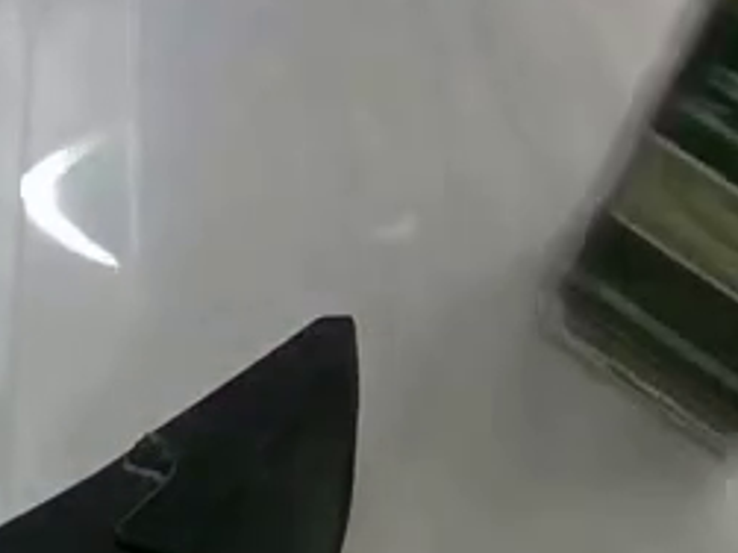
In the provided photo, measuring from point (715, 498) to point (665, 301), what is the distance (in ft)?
0.120

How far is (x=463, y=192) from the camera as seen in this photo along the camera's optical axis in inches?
6.67

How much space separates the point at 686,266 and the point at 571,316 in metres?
0.029

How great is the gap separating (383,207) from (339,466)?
0.077m

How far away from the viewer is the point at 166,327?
14.7 cm

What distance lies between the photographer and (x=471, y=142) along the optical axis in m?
0.176

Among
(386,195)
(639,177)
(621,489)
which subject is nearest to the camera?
(639,177)

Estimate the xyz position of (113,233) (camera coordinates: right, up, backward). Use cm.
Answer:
(-3.9, 0.7, -15.5)

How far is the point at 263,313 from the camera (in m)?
0.151

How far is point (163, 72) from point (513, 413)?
8.7 centimetres

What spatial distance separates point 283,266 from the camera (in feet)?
0.512

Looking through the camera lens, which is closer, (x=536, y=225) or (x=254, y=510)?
(x=254, y=510)

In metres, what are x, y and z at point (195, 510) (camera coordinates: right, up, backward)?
(-0.011, -0.015, -0.066)

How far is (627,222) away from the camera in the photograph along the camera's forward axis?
125 millimetres

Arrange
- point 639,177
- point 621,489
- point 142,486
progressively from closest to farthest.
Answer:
1. point 142,486
2. point 639,177
3. point 621,489

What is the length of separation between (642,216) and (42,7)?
0.118m

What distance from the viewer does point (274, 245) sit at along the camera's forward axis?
0.518 ft

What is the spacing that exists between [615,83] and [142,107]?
9.3 cm

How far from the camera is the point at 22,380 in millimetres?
140

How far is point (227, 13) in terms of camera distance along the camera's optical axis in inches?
7.25

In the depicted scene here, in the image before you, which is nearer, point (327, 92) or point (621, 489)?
point (621, 489)

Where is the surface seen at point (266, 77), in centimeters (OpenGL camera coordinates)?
(-1.9, 3.7, -17.7)

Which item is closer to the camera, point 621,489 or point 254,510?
point 254,510
